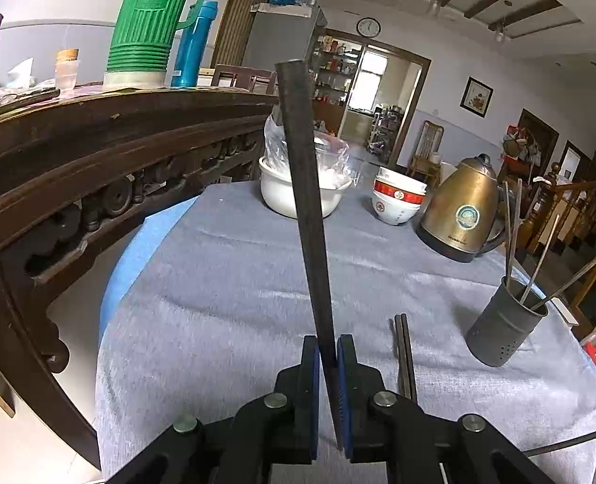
Locate a dark tapered chopstick with one point. Don't guess: give 'absent' if it isn't shown.
Answer:
[305, 200]
I'd like the distance from the camera to the surface at [278, 236]. Roughly is fine. Reply in plain English.
Answer:
The surface at [278, 236] appears at a camera distance of 0.47 metres.
Tell me the distance from the camera to the surface at [142, 66]. Roughly is fine. Reply in plain English.
Answer:
The distance from the camera to the surface at [142, 66] is 0.39 metres.
